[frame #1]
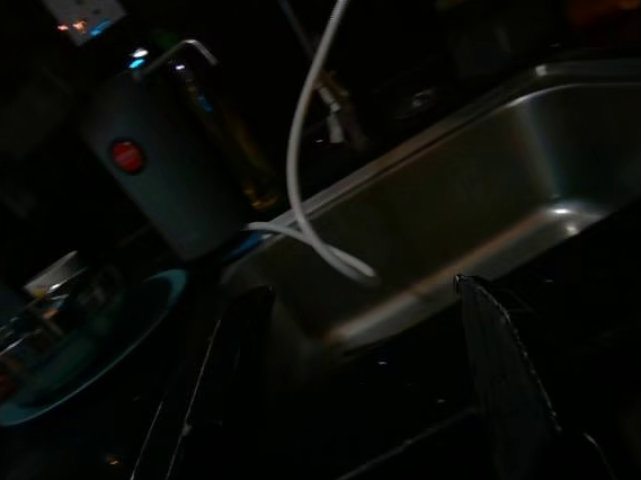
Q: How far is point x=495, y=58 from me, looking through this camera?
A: In camera coordinates, point x=495, y=58 has a depth of 0.578 m.
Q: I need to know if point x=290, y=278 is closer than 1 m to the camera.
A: Yes.
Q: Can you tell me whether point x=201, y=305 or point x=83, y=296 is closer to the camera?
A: Comparing point x=201, y=305 with point x=83, y=296, the nearer to the camera is point x=83, y=296.
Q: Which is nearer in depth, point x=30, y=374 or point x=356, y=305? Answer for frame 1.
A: Of point x=30, y=374 and point x=356, y=305, the camera is closer to point x=30, y=374.
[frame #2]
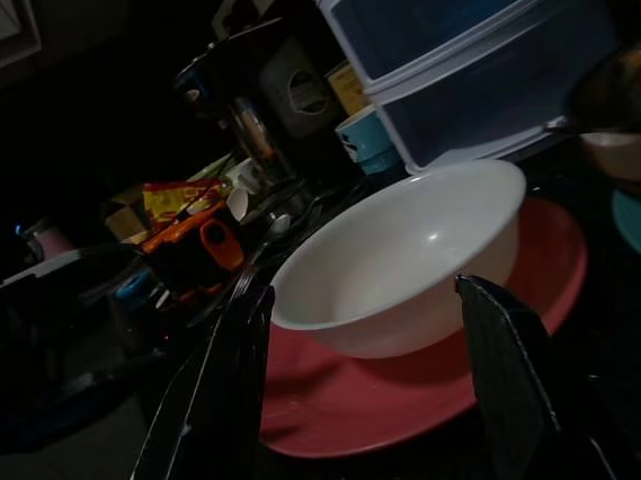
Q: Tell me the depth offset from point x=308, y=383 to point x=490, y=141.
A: Seen from the camera, point x=490, y=141 lies further off than point x=308, y=383 by about 0.146 m.
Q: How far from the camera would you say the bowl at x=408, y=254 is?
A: The depth of the bowl at x=408, y=254 is 0.301 m.
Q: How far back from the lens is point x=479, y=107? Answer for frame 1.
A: The camera's distance to point x=479, y=107 comes out to 0.510 m.
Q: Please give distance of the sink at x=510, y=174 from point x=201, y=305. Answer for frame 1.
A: The sink at x=510, y=174 and point x=201, y=305 are 0.381 m apart.
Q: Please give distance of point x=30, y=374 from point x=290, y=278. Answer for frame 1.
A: The distance of point x=30, y=374 from point x=290, y=278 is about 0.263 m.
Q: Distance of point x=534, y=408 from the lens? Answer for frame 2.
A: The camera depth at point x=534, y=408 is 0.069 m.
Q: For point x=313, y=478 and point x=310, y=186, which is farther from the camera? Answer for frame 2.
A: Ranking point x=313, y=478 and point x=310, y=186 by depth, the farther comes out as point x=310, y=186.
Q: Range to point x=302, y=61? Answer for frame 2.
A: Looking through the camera, point x=302, y=61 is about 0.628 m away.
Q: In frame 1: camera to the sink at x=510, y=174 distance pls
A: The distance from the camera to the sink at x=510, y=174 is 0.528 m.
